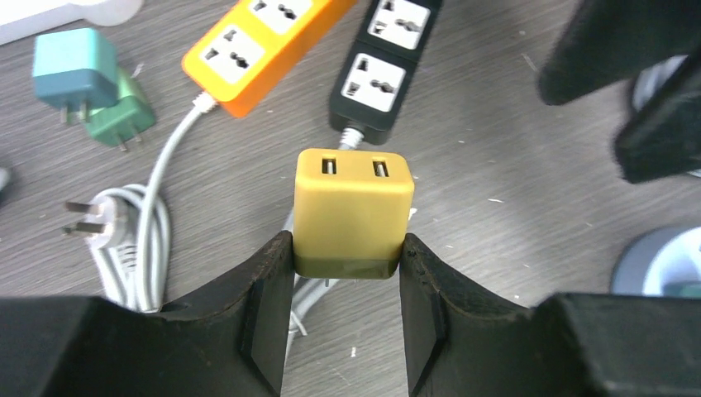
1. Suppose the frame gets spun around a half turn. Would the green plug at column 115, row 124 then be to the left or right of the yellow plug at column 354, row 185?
right
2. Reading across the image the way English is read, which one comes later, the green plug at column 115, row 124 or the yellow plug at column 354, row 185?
the yellow plug
